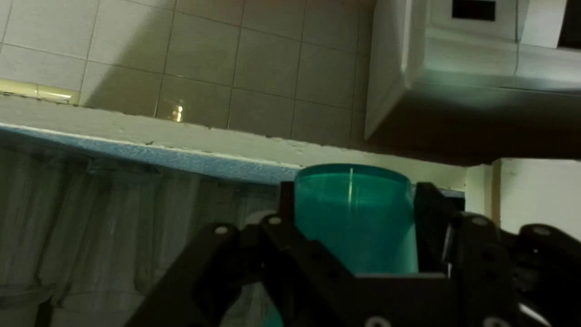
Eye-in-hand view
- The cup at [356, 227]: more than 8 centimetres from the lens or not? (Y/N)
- Y
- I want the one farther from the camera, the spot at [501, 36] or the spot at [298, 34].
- the spot at [298, 34]
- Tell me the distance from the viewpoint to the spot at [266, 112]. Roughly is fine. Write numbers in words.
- sixty-two centimetres
